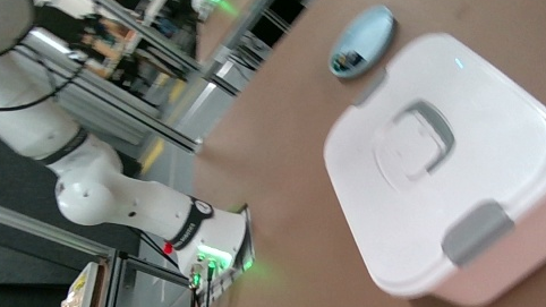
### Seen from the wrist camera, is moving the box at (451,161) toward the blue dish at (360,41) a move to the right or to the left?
left

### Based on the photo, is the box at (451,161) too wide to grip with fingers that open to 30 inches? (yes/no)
No

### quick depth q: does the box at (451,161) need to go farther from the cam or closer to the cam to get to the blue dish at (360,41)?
farther

